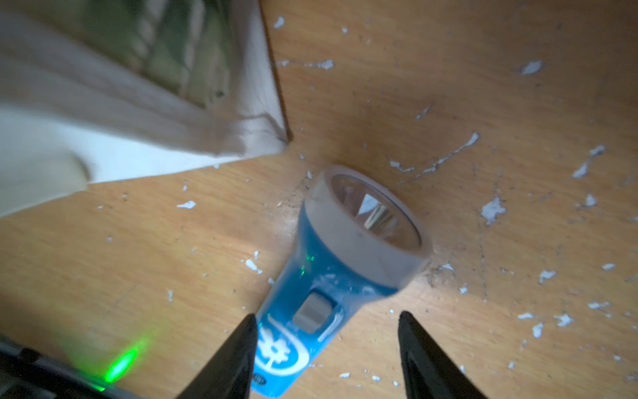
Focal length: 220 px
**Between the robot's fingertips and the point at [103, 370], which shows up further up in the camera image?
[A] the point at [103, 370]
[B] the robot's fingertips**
[B]

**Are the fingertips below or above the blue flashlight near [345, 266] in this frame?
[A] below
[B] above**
[A]

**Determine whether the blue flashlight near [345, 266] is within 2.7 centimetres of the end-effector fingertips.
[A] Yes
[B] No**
[B]

